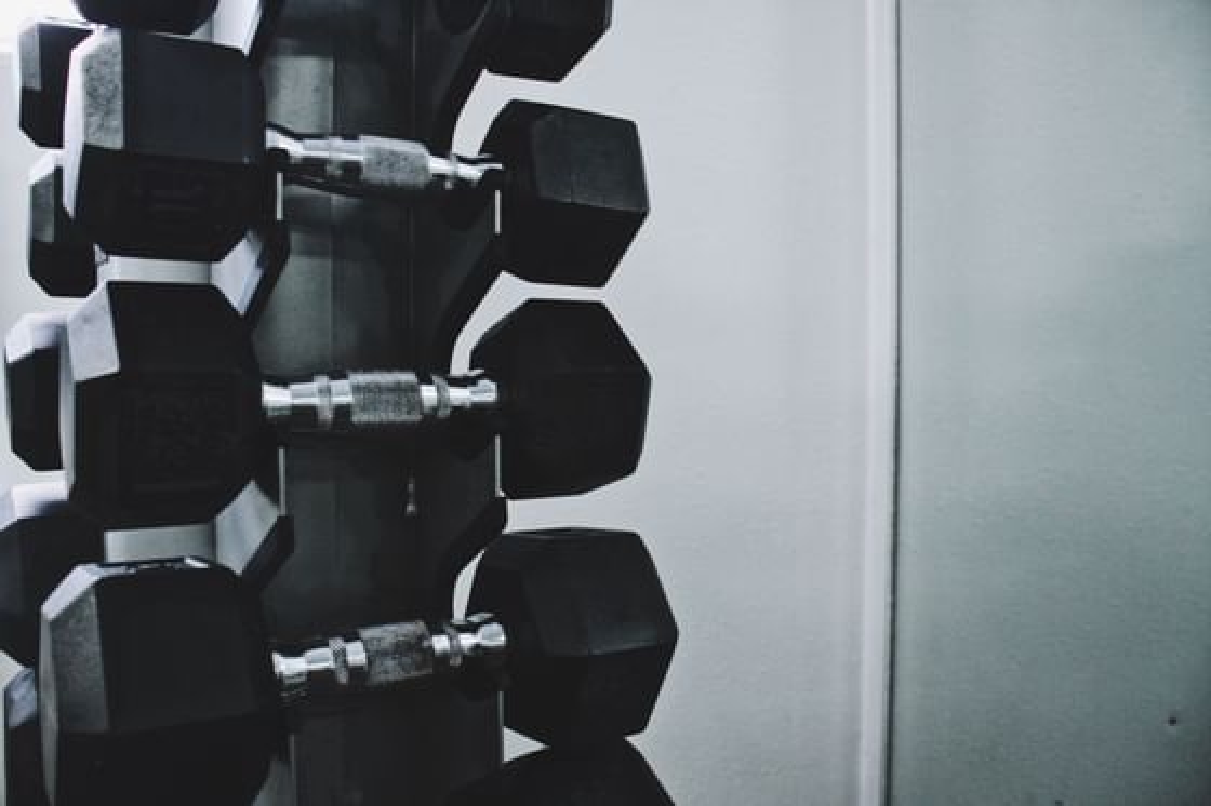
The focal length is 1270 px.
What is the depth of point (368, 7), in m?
0.740
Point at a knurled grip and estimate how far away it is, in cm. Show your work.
Position in the image: (396, 653)
Endpoints: (368, 660), (431, 647)
Apparent size = √((431 − 368)² + (660 − 647)²) = 64 px
True size ≈ 3.5 cm
Distance = focal length × true size ÷ apparent size = 1270 × 3.5 ÷ 64 = 69.5 cm
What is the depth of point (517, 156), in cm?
74.1
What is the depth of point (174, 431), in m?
0.630
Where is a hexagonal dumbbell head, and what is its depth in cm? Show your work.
Position in the image: (158, 405)
Endpoints: (156, 524), (161, 284)
Apparent size = √((161 − 156)² + (524 − 284)²) = 240 px
True size ≈ 11.9 cm
Distance = focal length × true size ÷ apparent size = 1270 × 11.9 ÷ 240 = 63.0 cm
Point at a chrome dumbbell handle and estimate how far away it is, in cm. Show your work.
Position in the image: (375, 400)
Endpoints: (264, 409), (498, 394)
Apparent size = √((498 − 264)² + (409 − 394)²) = 234 px
True size ≈ 12.6 cm
Distance = focal length × true size ÷ apparent size = 1270 × 12.6 ÷ 234 = 68.4 cm
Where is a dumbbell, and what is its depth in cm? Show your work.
Position in the image: (223, 411)
Endpoints: (46, 415), (647, 398)
Apparent size = √((647 − 46)² + (415 − 398)²) = 601 px
True size ≈ 31.1 cm
Distance = focal length × true size ÷ apparent size = 1270 × 31.1 ÷ 601 = 65.7 cm
